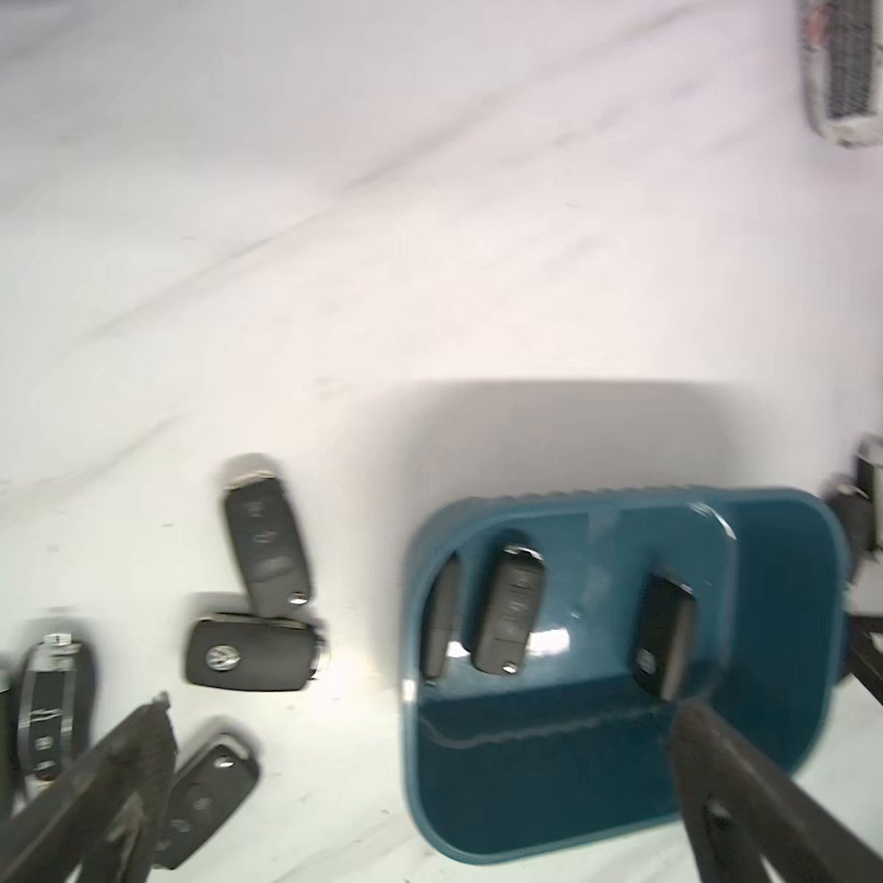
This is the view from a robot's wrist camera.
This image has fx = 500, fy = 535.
Sweeping sideways from the photo's centre, which direction gets you to the slim black key at (263, 528) before you hit the edge, left or right?
Answer: left
Which vertical rule-of-thirds line is the slim black key at (263, 528) nearer to: left or right?
Answer: left
